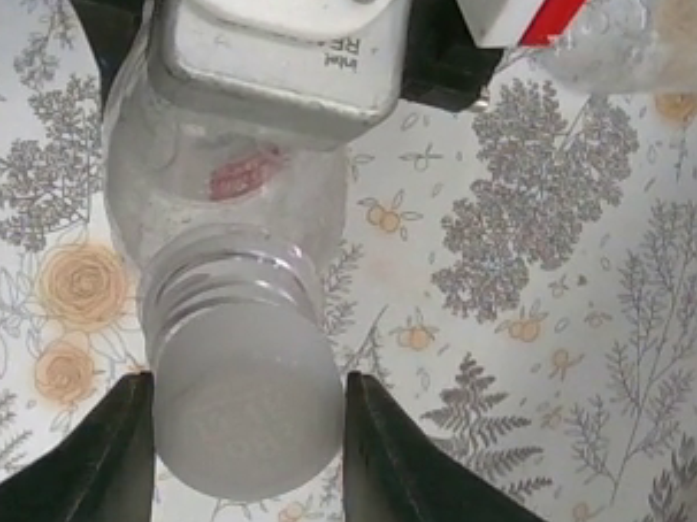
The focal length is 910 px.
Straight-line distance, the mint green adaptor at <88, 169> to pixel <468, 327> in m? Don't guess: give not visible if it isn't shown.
not visible
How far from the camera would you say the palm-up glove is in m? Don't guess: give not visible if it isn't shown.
not visible
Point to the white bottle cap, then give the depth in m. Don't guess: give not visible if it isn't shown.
<244, 398>, 0.140 metres
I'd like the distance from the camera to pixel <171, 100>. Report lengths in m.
0.152
